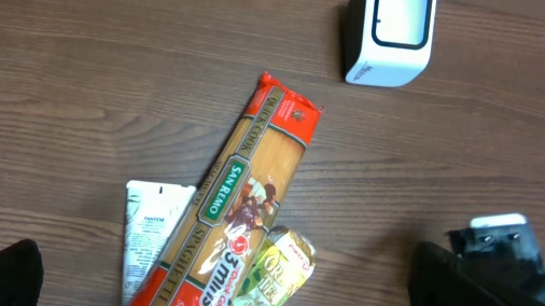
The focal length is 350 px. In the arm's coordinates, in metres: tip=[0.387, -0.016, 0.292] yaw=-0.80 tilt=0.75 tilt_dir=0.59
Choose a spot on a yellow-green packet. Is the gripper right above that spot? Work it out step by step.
Yellow-green packet: at (281, 268)
Going straight down, the gripper lands at: (177, 243)
Error right in the image ~ 0.103 m
Error up in the image ~ -0.025 m
Image right, in the arm's axes = (cos(yaw), sin(yaw)) = (cos(-0.80), sin(-0.80)) = (0.697, -0.717)
Image up, in the arm's axes = (-sin(yaw), cos(yaw)) = (0.717, 0.697)
Move = error right * image right + error up * image up = 0.103 * (0.697, -0.717) + (-0.025) * (0.717, 0.697) = (0.054, -0.091) m
Goal = tip + move = (0.387, -0.016) + (0.054, -0.091) = (0.441, -0.107) m
Distance to move = sqrt(0.054**2 + (-0.091)**2) = 0.106 m
Lined up (within 0.02 m)? 0.106 >= 0.02, so no
